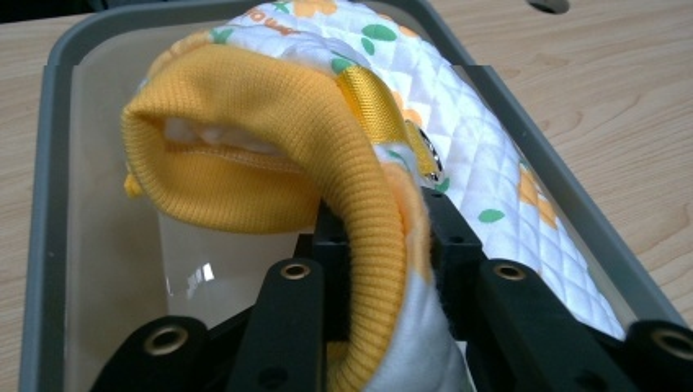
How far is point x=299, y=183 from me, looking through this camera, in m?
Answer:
about 0.118 metres
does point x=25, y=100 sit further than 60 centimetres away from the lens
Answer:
no
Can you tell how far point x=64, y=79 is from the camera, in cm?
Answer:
about 16.0 centimetres
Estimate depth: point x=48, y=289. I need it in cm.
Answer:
about 11.0 centimetres
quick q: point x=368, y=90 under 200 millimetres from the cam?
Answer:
yes
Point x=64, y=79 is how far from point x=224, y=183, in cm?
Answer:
about 11.1 centimetres
